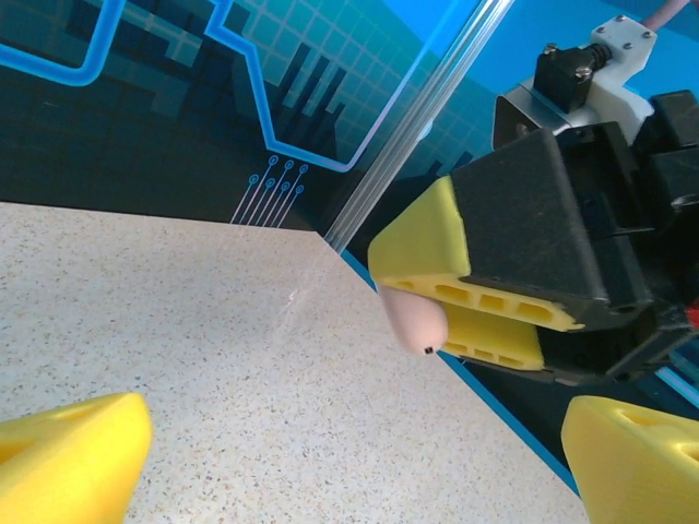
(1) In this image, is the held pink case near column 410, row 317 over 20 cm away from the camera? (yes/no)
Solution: No.
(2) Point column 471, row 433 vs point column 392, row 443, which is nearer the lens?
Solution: Point column 392, row 443.
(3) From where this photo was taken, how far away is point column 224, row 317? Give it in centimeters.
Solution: About 49.5 cm.
